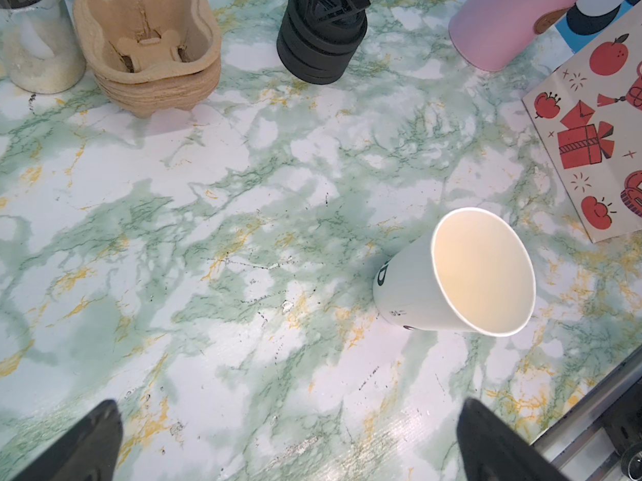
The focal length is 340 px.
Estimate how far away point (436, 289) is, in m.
0.236
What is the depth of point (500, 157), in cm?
44.8
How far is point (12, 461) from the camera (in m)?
0.228
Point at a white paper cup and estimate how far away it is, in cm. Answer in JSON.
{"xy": [456, 283], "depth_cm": 32.0}
